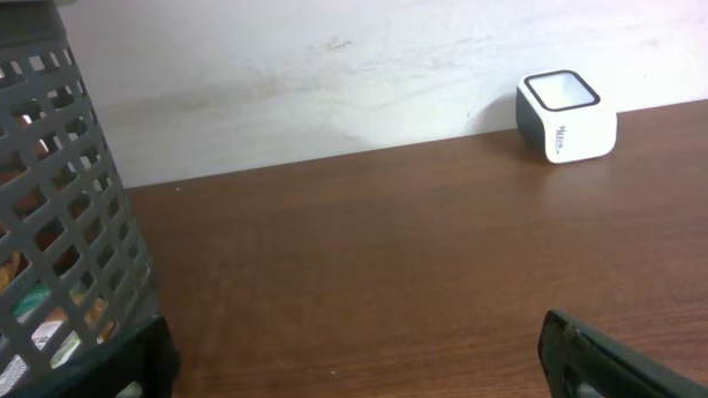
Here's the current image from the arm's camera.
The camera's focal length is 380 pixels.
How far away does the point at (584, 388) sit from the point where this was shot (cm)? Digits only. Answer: 7.5
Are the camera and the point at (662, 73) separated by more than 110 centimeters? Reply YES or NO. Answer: NO
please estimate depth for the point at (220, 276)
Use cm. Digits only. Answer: 40.6
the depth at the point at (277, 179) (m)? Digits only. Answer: 0.593
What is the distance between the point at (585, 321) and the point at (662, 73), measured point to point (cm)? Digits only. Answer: 49.0
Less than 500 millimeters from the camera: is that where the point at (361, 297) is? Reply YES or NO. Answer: YES
